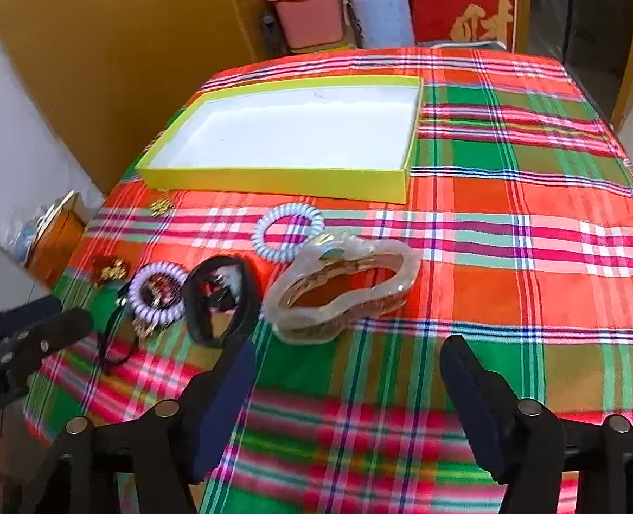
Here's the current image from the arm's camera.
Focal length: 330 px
(1) Give the range difference of the spot at (126,178) relative to the spot at (82,286). Give it in inches. Just the number.
Solution: 3.6
(2) Which is farther from the spot the photo was taken from, the spot at (131,115) or the spot at (353,327)?
Solution: spot at (131,115)
(3) Tell which is farther away: the spot at (308,120) or the spot at (549,52).
Solution: spot at (549,52)
(4) At what distance from the camera does the spot at (174,180) appear, in inches? Just the number.
Solution: 12.0
(5) For the log: distance between the spot at (131,115) and the spot at (82,286), in inches? Just the number.
Solution: 32.0
